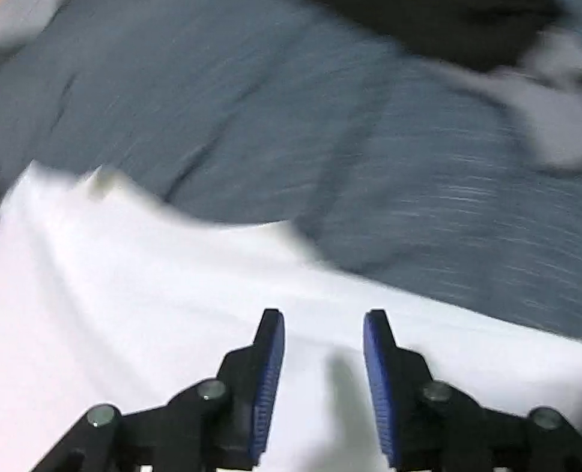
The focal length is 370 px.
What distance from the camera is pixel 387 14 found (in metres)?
0.289

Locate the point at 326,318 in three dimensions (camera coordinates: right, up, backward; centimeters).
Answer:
(1.6, -3.7, -16.5)

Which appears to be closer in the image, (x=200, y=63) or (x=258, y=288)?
(x=258, y=288)

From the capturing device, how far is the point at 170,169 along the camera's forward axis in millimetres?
258

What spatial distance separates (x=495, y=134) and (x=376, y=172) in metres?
0.082

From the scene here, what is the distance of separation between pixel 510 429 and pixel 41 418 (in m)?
0.252

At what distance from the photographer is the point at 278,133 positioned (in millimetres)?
247

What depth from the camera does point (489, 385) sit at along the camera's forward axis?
13.3cm

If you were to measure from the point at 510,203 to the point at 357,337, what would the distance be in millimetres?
110

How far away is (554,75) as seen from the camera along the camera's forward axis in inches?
7.70

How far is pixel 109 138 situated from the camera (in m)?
0.315

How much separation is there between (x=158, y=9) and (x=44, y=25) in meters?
0.634

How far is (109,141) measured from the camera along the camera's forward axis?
1.025 feet

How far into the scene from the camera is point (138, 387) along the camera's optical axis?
0.171m

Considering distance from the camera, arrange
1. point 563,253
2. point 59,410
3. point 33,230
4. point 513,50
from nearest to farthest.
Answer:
1. point 563,253
2. point 59,410
3. point 513,50
4. point 33,230

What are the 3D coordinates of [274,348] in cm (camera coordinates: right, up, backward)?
(-0.5, -3.2, -10.3)

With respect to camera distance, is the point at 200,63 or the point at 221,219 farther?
the point at 200,63

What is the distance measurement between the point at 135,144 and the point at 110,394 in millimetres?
205

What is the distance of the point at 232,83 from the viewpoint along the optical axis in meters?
0.298

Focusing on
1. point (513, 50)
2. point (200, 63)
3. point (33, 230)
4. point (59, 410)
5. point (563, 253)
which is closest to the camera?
point (563, 253)

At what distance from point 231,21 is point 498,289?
394mm

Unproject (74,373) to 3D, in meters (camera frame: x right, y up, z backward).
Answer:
(-0.134, -0.084, -0.191)
